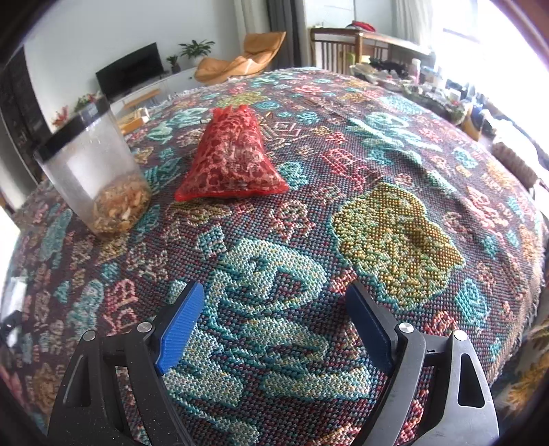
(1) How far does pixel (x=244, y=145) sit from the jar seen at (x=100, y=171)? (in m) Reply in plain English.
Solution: Estimated: 0.123 metres.
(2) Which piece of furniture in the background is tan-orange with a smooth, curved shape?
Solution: a chair
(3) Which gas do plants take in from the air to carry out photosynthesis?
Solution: carbon dioxide
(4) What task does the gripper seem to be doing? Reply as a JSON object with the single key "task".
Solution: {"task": "reaching over a cloth-covered table, probably to pick up an item"}
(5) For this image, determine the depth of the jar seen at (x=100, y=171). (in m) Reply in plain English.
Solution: It's 0.125 metres away.
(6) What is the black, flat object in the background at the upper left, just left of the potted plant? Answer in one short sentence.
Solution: It looks like a flat-screen television.
